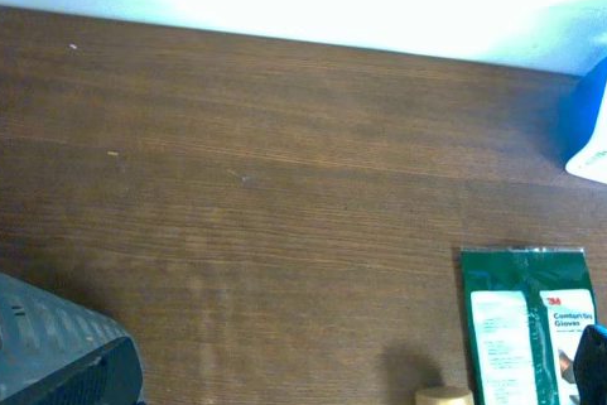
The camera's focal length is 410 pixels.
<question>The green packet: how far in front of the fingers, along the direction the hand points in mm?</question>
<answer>247 millimeters</answer>
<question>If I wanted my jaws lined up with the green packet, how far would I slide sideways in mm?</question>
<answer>right: 177 millimeters</answer>
